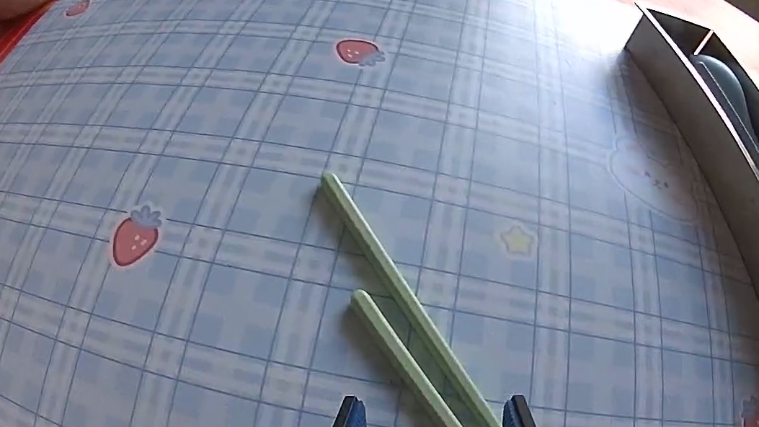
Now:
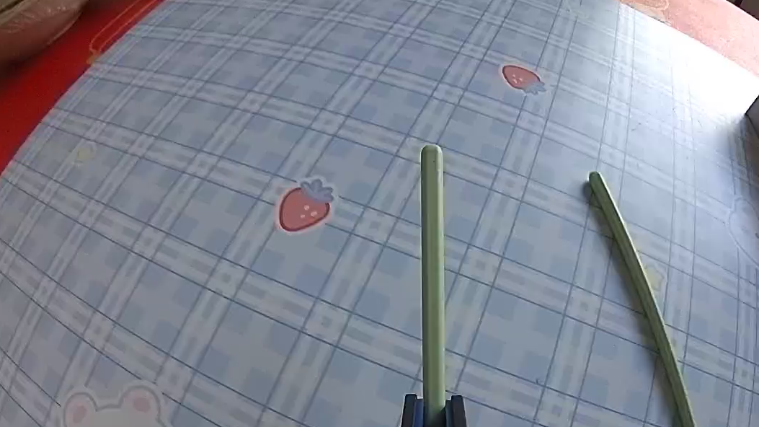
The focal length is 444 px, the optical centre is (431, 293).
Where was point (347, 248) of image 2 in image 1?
[176, 273]
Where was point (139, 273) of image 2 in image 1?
[3, 337]
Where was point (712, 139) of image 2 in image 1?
[585, 79]
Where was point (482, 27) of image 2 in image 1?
[317, 6]
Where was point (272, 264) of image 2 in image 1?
[110, 304]
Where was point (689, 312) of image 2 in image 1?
[569, 273]
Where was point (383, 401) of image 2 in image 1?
out of view
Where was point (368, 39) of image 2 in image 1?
[198, 44]
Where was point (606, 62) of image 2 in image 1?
[456, 18]
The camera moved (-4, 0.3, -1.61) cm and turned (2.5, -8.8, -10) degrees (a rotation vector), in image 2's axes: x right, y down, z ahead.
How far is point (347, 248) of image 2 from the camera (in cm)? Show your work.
Match in image 1: (176, 273)
Lens distortion: too large to triangulate
Depth ~ 19.4 cm
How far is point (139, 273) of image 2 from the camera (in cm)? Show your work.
Match in image 1: (3, 337)
Lens distortion: too large to triangulate
Depth ~ 17.8 cm
